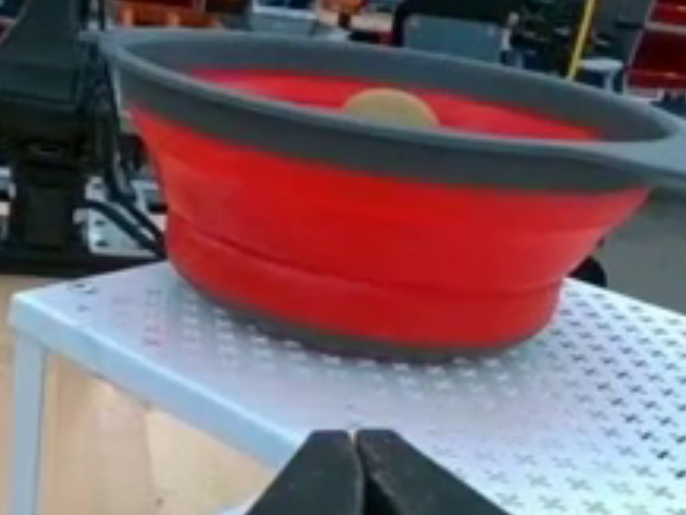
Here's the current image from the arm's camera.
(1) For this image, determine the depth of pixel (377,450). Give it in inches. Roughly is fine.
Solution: Its depth is about 4 inches.
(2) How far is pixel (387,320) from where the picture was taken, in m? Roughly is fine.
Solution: Roughly 0.31 metres from the viewpoint.
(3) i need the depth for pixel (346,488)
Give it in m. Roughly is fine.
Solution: Pixel (346,488) sits about 0.09 metres away.
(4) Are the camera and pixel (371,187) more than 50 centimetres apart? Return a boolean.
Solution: False
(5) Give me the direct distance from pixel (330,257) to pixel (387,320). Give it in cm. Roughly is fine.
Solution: Roughly 3 centimetres in a straight line.
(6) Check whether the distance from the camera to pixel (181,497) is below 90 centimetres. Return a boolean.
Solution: True
